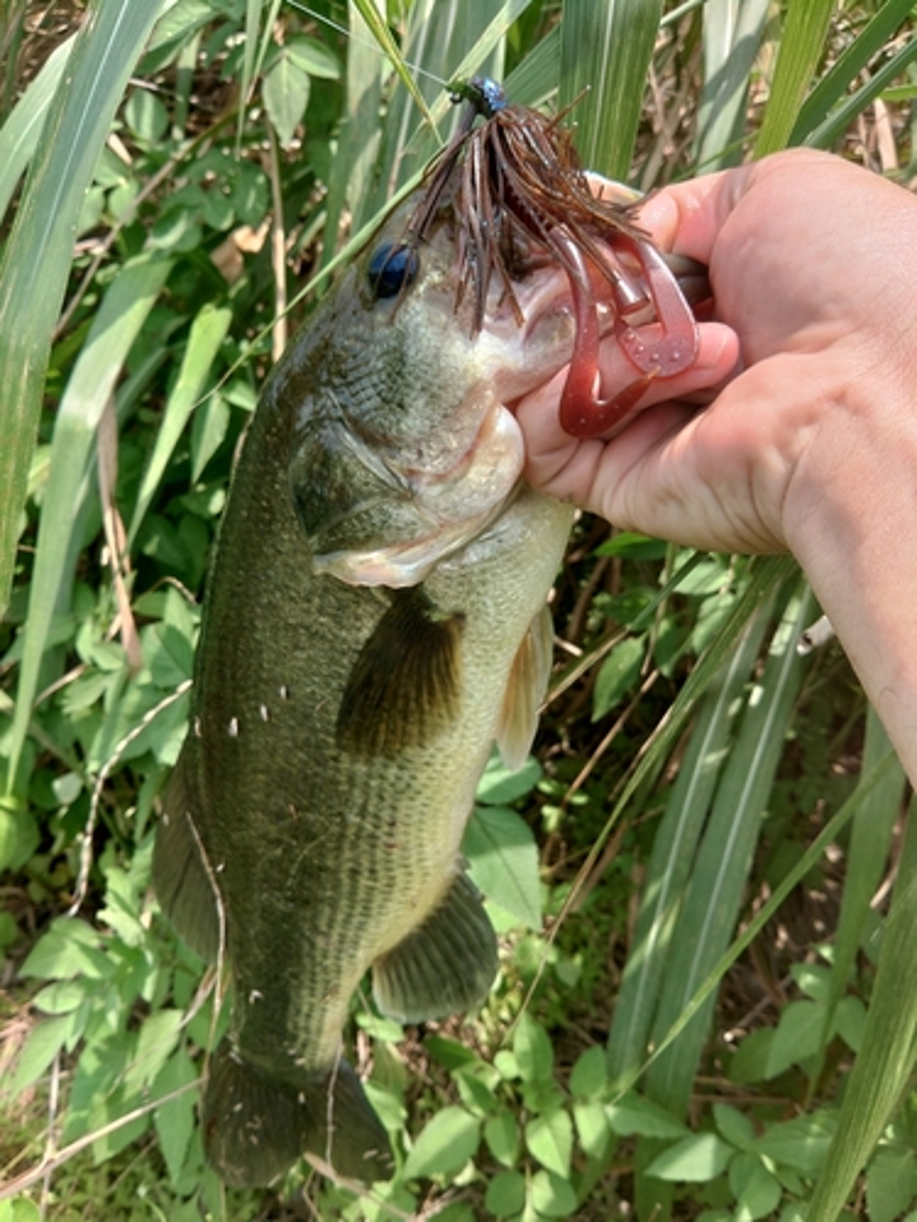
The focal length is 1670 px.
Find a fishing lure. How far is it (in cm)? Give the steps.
Pixel: (570, 230)
Edges: (451, 86), (651, 380)
Apparent size = sqrt((651 - 451)^2 + (380 - 86)^2) = 356 px
True size ≈ 9.8 cm
Depth = focal length * true size / apparent size = 1670 * 9.8 / 356 = 46.0 cm
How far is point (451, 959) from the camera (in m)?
0.636
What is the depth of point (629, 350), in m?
0.459
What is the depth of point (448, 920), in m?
0.633
